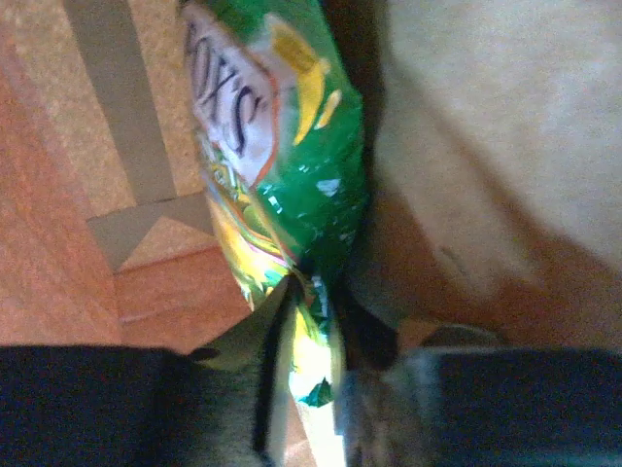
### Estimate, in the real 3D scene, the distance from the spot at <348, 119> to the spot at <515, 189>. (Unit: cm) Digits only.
3.9

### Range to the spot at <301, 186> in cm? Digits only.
9.3

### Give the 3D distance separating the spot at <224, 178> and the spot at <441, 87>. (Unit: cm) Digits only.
7.9

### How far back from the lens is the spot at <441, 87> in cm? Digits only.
7.0

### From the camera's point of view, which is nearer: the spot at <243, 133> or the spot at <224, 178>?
spot at <243, 133>

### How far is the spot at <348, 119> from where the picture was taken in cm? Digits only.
8.6

